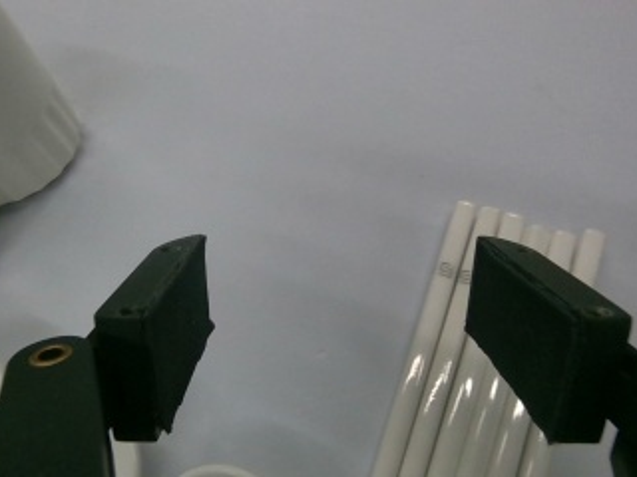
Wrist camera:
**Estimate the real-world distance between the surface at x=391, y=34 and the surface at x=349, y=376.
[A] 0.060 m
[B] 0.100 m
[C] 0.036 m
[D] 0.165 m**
[D] 0.165 m

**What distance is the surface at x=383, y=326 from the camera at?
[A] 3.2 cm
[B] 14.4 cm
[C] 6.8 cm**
[B] 14.4 cm

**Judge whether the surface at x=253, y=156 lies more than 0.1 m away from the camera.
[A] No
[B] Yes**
[B] Yes

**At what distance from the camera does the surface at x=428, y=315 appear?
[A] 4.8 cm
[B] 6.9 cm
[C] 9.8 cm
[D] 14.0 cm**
[D] 14.0 cm

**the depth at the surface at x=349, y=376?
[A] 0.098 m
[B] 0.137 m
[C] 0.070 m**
[B] 0.137 m

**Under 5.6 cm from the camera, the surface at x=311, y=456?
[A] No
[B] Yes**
[A] No

